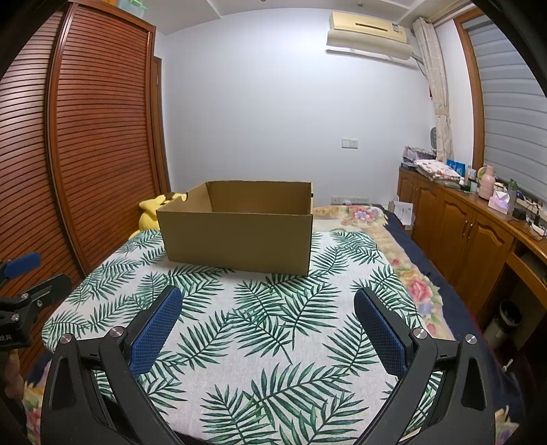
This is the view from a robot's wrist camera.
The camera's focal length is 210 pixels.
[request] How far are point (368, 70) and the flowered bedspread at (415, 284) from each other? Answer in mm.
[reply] It's about 2045 millimeters.
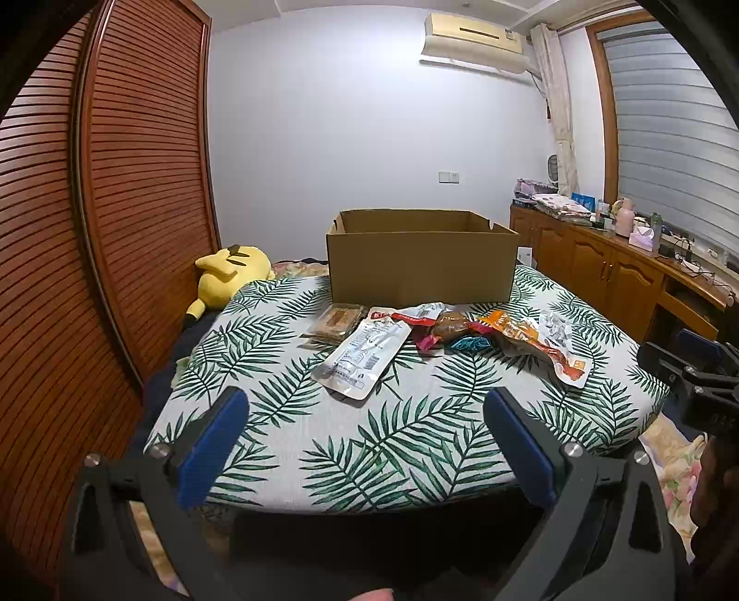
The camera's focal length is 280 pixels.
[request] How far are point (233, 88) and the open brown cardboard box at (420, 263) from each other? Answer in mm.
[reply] It's about 2241 millimeters.
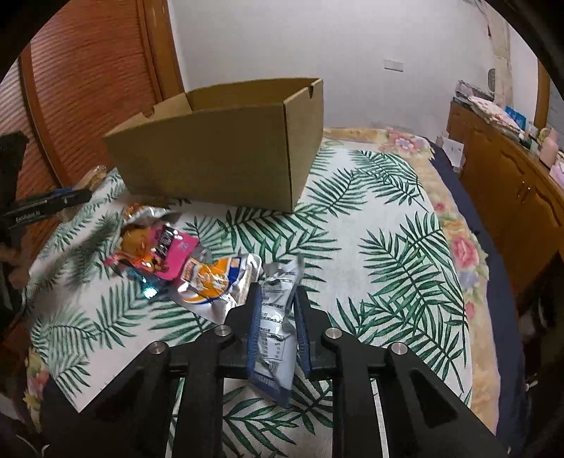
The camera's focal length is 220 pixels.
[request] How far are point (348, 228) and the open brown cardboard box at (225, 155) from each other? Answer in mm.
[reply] It's about 151 millimeters.
